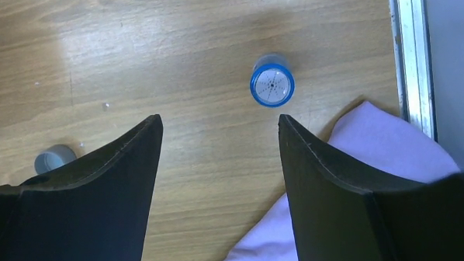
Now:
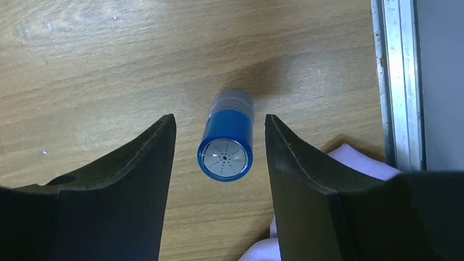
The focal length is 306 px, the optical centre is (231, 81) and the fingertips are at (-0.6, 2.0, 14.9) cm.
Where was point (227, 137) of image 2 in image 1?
[274, 68]
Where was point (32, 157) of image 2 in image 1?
[95, 109]
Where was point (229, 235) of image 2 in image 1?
[260, 190]
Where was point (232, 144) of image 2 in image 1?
[278, 74]
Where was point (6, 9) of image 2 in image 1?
out of view
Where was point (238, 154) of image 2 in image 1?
[283, 82]
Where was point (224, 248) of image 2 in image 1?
[254, 204]
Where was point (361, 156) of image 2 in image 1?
[379, 111]
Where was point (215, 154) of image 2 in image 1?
[264, 81]
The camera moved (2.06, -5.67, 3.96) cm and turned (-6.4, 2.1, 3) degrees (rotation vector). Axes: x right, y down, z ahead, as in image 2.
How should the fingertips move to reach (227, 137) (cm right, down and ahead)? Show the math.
In image 1: (274, 68)
Lens distortion: small
Without the rotation = (274, 68) rotated by (6.4, -2.1, -3) degrees = (261, 32)
Disparity in y = 32 − 137 = -105 px
Pixels from centre = 32 − 81 = -49 px
Depth = (focal length × move down − pixels from centre × move ahead) ÷ disparity = (306 × (-5.67) − (-49) × 3.96) ÷ (-105) = (-1735.02 − (-194.04)) ÷ (-105) = -1540.98 ÷ (-105) = 14.7 cm
Right of the camera = (x − centre x) × depth ÷ focal length = (227 − 231) × 14.7 ÷ 306 = -0.2 cm
Down from the camera = (y − centre y) × depth ÷ focal length = (137 − 81) × 14.7 ÷ 306 = 2.7 cm
From the fingertips = (right, down, depth) − fingertips = (-0.2, 2.7, 14.7) − (-0.6, 2.0, 14.9) = (0.4, 0.7, -0.2) cm
If I closed now, would that point be between the fingertips? yes
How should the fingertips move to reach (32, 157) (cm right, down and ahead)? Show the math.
In image 1: (95, 109)
Lens distortion: small
Without the rotation = (95, 109) rotated by (6.4, -2.1, -3) degrees = (83, 82)
Disparity in y = 82 − 157 = -75 px
Pixels from centre = 82 − 81 = 1 px
Depth = (focal length × move down − pixels from centre × move ahead) ÷ disparity = (306 × (-5.67) − 1 × 3.96) ÷ (-75) = (-1735.02 − 3.96) ÷ (-75) = -1738.98 ÷ (-75) = 23.2 cm
Right of the camera ≈ -15.4 cm
Down from the camera ≈ 5.8 cm
From the fingertips = (right, down, depth) − fingertips = (-15.4, 5.8, 23.2) − (-0.6, 2.0, 14.9) = (-14.8, 3.8, 8.3) cm
If I closed now, would that point be between the fingertips? no
